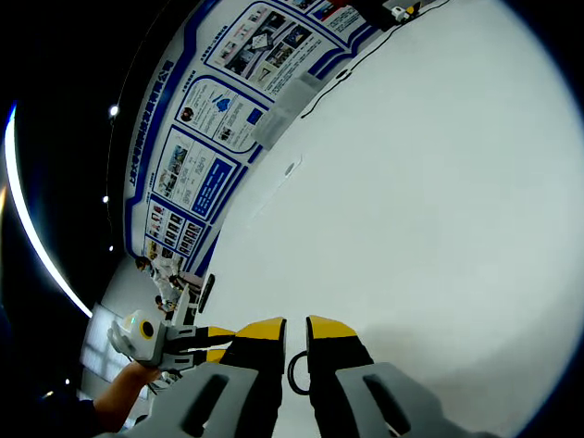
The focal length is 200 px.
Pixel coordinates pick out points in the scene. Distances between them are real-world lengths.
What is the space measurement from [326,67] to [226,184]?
5.901ft

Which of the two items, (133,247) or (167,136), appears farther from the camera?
(133,247)

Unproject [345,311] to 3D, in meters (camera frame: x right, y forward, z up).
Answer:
(0.045, 0.148, -0.078)

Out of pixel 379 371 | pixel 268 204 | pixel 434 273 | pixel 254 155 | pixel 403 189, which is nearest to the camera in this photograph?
pixel 379 371

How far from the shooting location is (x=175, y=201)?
2442 mm

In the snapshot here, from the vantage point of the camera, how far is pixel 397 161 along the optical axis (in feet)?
0.595

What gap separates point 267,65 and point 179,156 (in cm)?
146.2

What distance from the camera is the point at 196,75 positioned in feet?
4.804

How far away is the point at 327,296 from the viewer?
17.6 cm

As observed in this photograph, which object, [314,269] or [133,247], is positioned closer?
[314,269]

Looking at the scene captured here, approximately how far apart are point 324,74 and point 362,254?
6.783 feet

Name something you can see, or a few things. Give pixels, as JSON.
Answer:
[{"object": "rubber ring", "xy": [294, 371]}]

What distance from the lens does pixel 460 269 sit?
0.084m

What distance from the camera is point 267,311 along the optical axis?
25.2 cm

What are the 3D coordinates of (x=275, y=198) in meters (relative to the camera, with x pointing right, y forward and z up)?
(-0.041, 0.486, 0.051)

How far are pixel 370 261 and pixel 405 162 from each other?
107 mm

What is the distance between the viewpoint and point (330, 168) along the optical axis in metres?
0.310

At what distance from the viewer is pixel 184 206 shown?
2.505 metres
